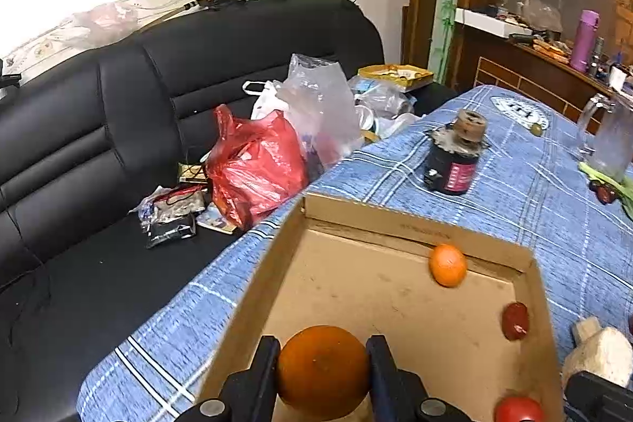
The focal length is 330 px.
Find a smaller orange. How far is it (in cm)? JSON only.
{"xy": [449, 268], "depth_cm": 23.3}
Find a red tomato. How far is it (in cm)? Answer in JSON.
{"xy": [512, 410], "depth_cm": 16.3}
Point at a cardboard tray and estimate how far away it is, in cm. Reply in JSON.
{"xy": [348, 265], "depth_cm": 25.7}
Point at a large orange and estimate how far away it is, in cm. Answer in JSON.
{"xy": [324, 376], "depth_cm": 10.0}
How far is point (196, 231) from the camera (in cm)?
75.7
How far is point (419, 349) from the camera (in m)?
0.212
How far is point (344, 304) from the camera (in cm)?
23.3
